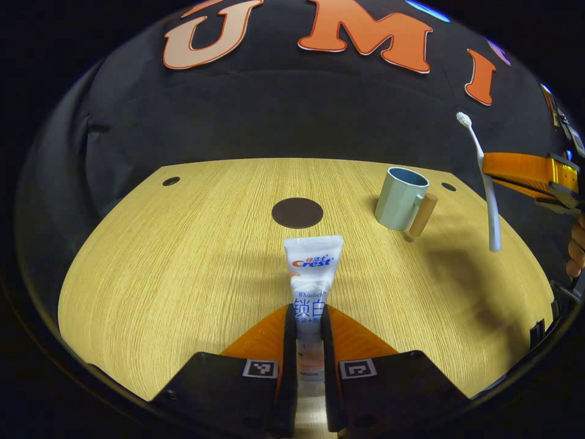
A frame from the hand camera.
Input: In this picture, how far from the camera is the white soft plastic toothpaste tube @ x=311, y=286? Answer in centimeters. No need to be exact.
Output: About 13 cm from the camera.
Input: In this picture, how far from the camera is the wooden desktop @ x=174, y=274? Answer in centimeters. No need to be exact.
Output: About 24 cm from the camera.
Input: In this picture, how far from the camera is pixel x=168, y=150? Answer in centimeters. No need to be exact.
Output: About 56 cm from the camera.
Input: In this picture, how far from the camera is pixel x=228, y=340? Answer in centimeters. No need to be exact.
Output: About 17 cm from the camera.
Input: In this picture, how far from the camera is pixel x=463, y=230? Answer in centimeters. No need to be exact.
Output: About 33 cm from the camera.
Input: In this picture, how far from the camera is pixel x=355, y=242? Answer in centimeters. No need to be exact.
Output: About 30 cm from the camera.
